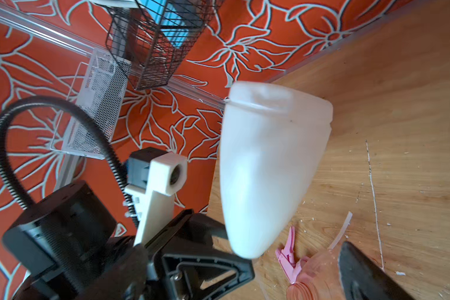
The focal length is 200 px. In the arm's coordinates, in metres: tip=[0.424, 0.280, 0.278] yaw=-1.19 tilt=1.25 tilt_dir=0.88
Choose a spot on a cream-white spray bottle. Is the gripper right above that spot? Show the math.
Cream-white spray bottle: pixel (270, 166)
Spot straight below the gripper: (435, 260)
Error right in the image ≈ -0.004 m
Error up in the image ≈ 0.048 m
Image right, in the arm's axes = (cos(yaw), sin(yaw)) = (cos(-1.19), sin(-1.19)) = (0.372, -0.928)
Image up, in the arm's axes = (-sin(yaw), cos(yaw)) = (0.928, 0.372)
Move = error right × image right + error up × image up = -0.004 × (0.372, -0.928) + 0.048 × (0.928, 0.372) = (0.043, 0.022) m
Goal = tip + move = (0.424, 0.280) + (0.043, 0.022) = (0.467, 0.302) m
Length of the move = √(0.043² + 0.022²) = 0.048 m
Lined up (within 0.02 m)? 0.048 ≥ 0.02, so no
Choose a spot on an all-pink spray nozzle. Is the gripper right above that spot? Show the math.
All-pink spray nozzle: pixel (288, 252)
Spot straight below the gripper: (435, 260)
Error right in the image ≈ -0.208 m
Error up in the image ≈ 0.012 m
Image right, in the arm's axes = (cos(yaw), sin(yaw)) = (cos(-1.19), sin(-1.19)) = (0.372, -0.928)
Image up, in the arm's axes = (-sin(yaw), cos(yaw)) = (0.928, 0.372)
Move = error right × image right + error up × image up = -0.208 × (0.372, -0.928) + 0.012 × (0.928, 0.372) = (-0.066, 0.197) m
Goal = tip + move = (0.424, 0.280) + (-0.066, 0.197) = (0.358, 0.477) m
Length of the move = √((-0.066)² + 0.197²) = 0.208 m
Lined up (within 0.02 m)? 0.208 ≥ 0.02, so no
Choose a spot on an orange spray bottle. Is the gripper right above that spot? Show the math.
Orange spray bottle: pixel (313, 292)
Spot straight below the gripper: (435, 260)
Error right in the image ≈ -0.080 m
Error up in the image ≈ -0.028 m
Image right, in the arm's axes = (cos(yaw), sin(yaw)) = (cos(-1.19), sin(-1.19)) = (0.372, -0.928)
Image up, in the arm's axes = (-sin(yaw), cos(yaw)) = (0.928, 0.372)
Move = error right × image right + error up × image up = -0.080 × (0.372, -0.928) + (-0.028) × (0.928, 0.372) = (-0.056, 0.064) m
Goal = tip + move = (0.424, 0.280) + (-0.056, 0.064) = (0.368, 0.344) m
Length of the move = √((-0.056)² + 0.064²) = 0.085 m
Lined up (within 0.02 m)? 0.085 ≥ 0.02, so no
